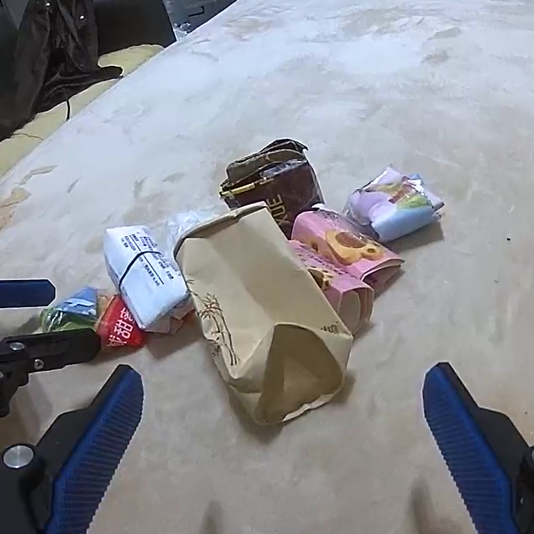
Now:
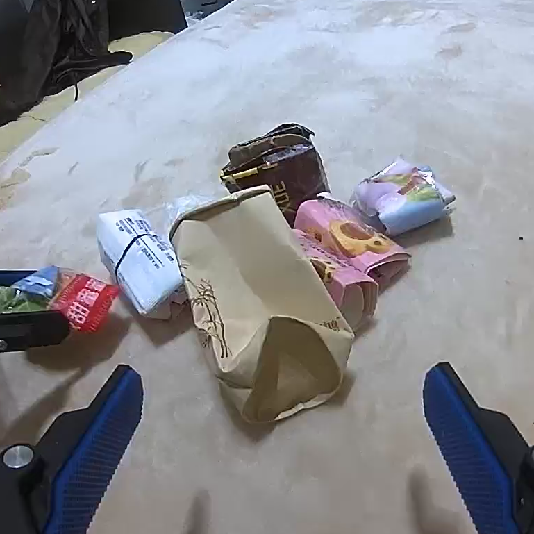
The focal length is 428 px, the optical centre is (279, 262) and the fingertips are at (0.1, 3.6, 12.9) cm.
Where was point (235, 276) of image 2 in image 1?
[238, 289]
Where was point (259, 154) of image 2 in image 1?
[255, 170]
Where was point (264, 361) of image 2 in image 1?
[271, 366]
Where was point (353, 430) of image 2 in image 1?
[355, 425]
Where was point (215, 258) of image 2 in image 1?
[219, 273]
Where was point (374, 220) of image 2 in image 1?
[367, 228]
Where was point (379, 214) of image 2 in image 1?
[372, 223]
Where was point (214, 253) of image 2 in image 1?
[217, 268]
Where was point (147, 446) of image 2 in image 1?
[162, 450]
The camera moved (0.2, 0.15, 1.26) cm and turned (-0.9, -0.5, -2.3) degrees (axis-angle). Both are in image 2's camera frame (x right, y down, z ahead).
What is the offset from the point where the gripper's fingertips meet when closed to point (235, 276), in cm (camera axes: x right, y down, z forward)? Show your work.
In image 1: (238, 289)
Lens distortion: small
Corrected for the turn = (238, 289) rotated by (0.9, 0.5, 2.3) degrees = (241, 281)
Shift in x = 241 − 235 = 6 px, too small to triangulate
Estimated depth ≈ 17.5 cm
Right of the camera = (x − centre x) × depth ÷ focal length = (235 − 279) × 17.5 ÷ 428 = -1.8 cm
Down from the camera = (y − centre y) × depth ÷ focal length = (276 − 262) × 17.5 ÷ 428 = 0.6 cm
Offset = (right, down, depth) − fingertips = (-1.8, 0.6, 17.5) − (0.1, 3.6, 12.9) = (-1.9, -3.0, 4.6) cm
Would the fingertips close on that exact spot? no
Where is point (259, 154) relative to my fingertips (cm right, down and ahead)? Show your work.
In image 1: (255, 170)
Lens distortion: small
Corrected for the turn = (255, 170) rotated by (0.9, 0.5, 2.3) degrees = (263, 162)
Shift in y = 162 − 154 = 8 px, too small to triangulate
Estimated depth ≈ 23.7 cm
Right of the camera = (x − centre x) × depth ÷ focal length = (259 − 279) × 23.7 ÷ 428 = -1.1 cm
Down from the camera = (y − centre y) × depth ÷ focal length = (154 − 262) × 23.7 ÷ 428 = -6.0 cm
Offset = (right, down, depth) − fingertips = (-1.1, -6.0, 23.7) − (0.1, 3.6, 12.9) = (-1.2, -9.6, 10.8) cm
Would the fingertips close on that exact spot? no
